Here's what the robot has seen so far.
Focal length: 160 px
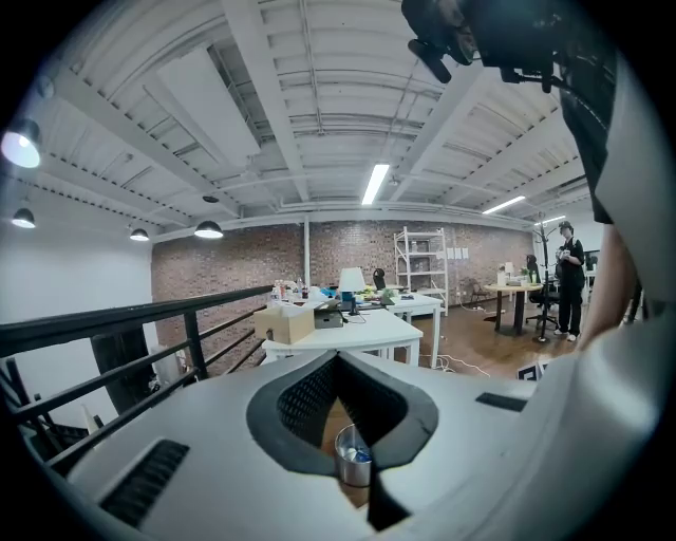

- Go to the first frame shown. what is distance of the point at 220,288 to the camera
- 3.51 metres.
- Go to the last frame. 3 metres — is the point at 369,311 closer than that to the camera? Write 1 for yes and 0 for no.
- 1
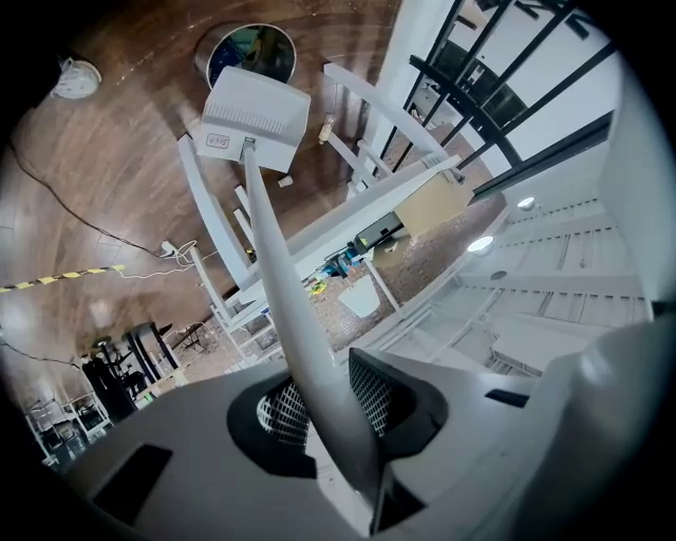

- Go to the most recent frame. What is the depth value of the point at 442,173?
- 0.37 metres.
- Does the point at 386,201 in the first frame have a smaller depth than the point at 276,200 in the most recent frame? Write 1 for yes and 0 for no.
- 0
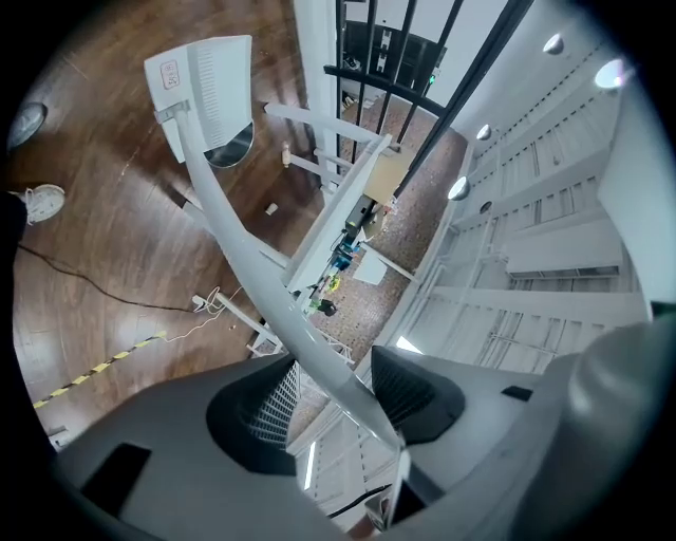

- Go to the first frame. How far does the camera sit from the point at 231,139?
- 1.29 metres.
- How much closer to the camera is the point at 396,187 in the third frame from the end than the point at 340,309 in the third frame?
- 0.65 metres.
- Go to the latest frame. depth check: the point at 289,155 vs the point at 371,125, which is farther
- The point at 371,125.
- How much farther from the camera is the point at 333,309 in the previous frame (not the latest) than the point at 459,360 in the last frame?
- 1.57 metres.
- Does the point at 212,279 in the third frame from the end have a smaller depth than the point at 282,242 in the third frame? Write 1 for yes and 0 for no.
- 0
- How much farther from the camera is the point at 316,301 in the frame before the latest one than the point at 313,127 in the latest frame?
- 2.22 metres.
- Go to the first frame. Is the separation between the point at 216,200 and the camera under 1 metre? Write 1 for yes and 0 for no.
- 0
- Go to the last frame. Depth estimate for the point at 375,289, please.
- 3.52 metres.
